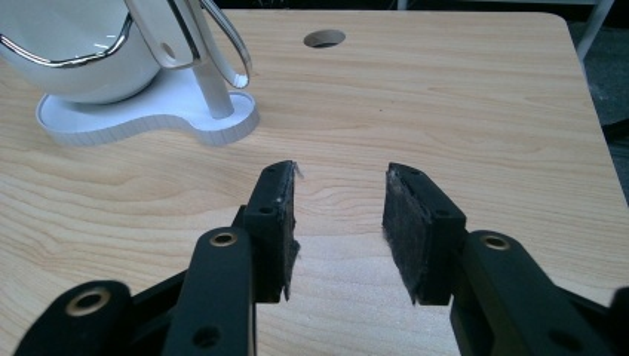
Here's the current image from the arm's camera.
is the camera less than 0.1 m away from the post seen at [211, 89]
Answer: Nope
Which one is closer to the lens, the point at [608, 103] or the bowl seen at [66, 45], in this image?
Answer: The bowl seen at [66, 45]
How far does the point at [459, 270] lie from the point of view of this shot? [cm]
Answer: Approximately 7.4 cm
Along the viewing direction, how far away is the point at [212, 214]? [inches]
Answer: Approximately 8.6 in
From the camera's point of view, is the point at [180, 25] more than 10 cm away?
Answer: Yep
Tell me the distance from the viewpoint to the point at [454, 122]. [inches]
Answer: Approximately 9.9 in
